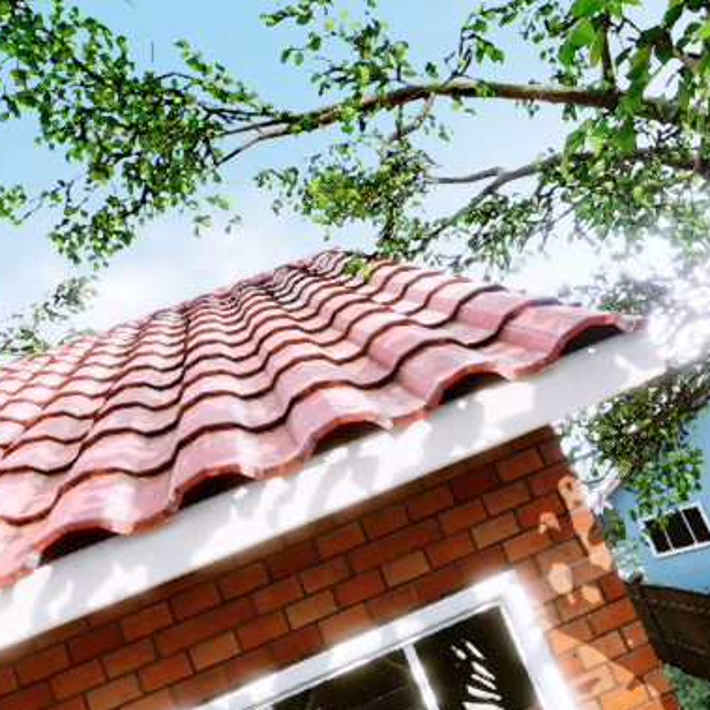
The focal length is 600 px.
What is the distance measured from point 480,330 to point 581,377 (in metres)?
0.69

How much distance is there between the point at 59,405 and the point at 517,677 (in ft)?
11.3

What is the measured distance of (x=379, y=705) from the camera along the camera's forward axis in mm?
6480

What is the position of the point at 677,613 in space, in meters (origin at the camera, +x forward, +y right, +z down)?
(12.70, 7.30, 5.85)

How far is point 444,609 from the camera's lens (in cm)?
277

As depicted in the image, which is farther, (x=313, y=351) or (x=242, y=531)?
(x=313, y=351)

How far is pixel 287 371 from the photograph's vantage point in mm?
3301

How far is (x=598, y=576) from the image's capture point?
288 cm

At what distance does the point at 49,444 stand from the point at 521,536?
272 cm

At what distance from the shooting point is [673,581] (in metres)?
18.5

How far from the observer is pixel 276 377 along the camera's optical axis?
333 centimetres

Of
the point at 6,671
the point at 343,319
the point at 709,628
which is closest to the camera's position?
the point at 6,671

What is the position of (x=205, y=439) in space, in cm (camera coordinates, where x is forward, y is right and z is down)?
(261, -66, 38)

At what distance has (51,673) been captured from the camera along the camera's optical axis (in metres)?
2.63

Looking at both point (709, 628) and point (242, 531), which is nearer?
point (242, 531)

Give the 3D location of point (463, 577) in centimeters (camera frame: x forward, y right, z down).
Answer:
(285, 54, 112)

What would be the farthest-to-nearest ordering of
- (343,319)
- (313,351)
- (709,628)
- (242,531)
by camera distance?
(709,628), (343,319), (313,351), (242,531)

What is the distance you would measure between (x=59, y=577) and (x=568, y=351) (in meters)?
2.40

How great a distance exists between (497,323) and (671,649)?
1445cm

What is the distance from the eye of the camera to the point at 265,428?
110 inches

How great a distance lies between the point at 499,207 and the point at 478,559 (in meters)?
6.32

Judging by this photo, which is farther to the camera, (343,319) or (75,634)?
(343,319)

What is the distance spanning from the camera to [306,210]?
13608 millimetres
